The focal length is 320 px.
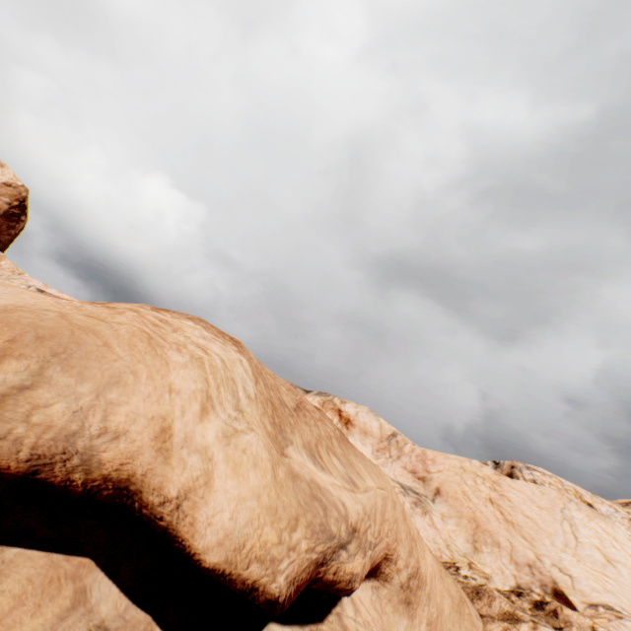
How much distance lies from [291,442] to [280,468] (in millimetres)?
1102

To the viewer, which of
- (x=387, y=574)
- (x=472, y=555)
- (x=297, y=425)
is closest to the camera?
(x=297, y=425)

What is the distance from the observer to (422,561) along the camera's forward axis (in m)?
7.61

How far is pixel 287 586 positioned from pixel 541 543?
22467 mm

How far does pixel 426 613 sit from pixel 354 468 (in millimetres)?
3933

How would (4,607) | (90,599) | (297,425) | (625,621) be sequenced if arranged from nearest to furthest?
(4,607) < (90,599) < (297,425) < (625,621)

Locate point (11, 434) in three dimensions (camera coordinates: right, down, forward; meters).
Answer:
(-2.58, 1.01, 2.67)

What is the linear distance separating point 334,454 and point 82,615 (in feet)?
14.6

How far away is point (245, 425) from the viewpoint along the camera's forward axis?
4367 mm

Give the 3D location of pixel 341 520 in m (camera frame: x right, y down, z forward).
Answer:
(0.40, 3.11, 4.79)

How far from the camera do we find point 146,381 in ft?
12.1

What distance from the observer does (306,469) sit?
17.3ft

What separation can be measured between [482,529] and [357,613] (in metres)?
18.9

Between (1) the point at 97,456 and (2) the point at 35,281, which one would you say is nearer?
(1) the point at 97,456

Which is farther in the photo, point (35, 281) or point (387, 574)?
point (35, 281)

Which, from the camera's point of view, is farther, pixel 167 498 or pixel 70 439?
pixel 167 498

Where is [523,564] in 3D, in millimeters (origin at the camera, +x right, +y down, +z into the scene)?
(11378, 13648, 17297)

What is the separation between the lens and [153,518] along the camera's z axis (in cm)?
327

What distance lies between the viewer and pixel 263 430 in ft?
15.8

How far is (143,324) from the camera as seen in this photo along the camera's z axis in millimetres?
4273

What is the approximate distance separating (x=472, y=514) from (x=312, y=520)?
72.9 feet

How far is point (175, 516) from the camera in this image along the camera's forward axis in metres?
3.33

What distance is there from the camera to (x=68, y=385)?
10.1 ft
